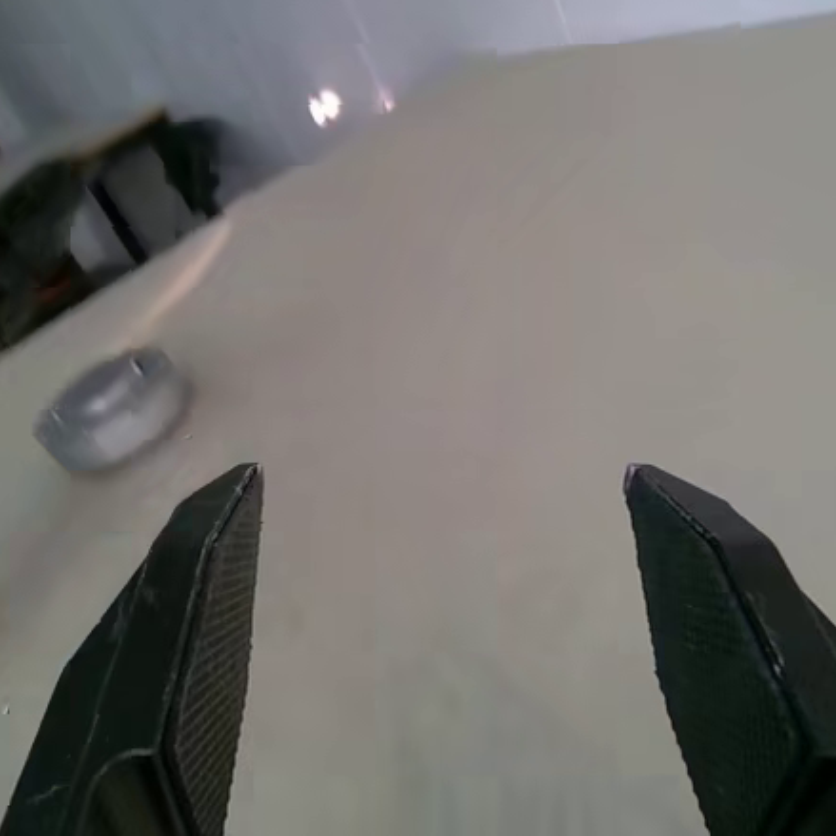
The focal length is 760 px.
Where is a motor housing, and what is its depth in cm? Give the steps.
Location: (111, 412)
Edges: (53, 454), (176, 368)
Size in the image = √((176 - 53)² + (454 - 368)²) = 150 px
Physical size ≈ 9.2 cm
Distance from the camera = focal length × physical size / size in the image = 760 × 9.2 / 150 = 46.6 cm
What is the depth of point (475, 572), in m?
0.267
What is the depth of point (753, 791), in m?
0.070
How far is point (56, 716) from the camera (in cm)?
6.6
